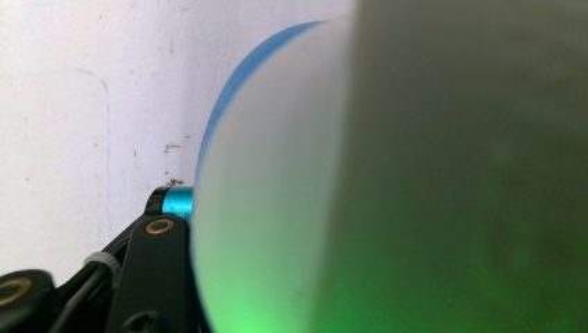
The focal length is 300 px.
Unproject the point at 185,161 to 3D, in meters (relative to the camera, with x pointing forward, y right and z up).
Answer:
(0.275, -0.099, 0.004)

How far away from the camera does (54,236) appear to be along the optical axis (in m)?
0.273

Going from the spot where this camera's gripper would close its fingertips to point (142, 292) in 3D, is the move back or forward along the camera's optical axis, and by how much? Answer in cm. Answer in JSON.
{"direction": "back", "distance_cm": 5.0}

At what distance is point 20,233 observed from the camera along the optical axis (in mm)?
275

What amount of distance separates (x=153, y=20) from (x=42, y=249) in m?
0.240

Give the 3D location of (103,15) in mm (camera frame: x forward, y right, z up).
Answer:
(299, -190, 151)

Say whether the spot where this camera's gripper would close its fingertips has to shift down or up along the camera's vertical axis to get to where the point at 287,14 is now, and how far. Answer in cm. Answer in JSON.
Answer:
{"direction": "up", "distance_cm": 15.2}

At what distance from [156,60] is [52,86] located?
107 mm

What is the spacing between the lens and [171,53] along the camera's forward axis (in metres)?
0.289

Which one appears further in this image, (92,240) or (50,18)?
(50,18)

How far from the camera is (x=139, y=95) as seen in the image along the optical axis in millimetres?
286

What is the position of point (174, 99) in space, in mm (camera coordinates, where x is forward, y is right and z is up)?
(283, -112, 63)

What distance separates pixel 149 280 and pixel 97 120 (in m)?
0.278

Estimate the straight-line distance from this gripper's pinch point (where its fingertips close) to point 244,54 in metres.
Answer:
0.213

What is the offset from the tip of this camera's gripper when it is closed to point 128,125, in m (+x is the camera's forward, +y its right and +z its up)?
(0.170, -0.166, 0.045)

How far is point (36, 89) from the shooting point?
11.52 inches

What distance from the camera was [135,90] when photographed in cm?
28.7

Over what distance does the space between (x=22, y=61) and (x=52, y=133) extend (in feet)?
0.272

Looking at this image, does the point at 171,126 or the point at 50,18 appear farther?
the point at 50,18

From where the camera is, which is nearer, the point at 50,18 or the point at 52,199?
the point at 52,199

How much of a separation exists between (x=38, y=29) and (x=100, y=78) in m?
0.087

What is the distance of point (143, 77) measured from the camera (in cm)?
28.8

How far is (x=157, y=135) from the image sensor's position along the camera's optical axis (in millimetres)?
280

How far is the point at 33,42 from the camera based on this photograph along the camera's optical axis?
0.982 feet

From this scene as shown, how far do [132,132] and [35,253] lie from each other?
14.0 centimetres
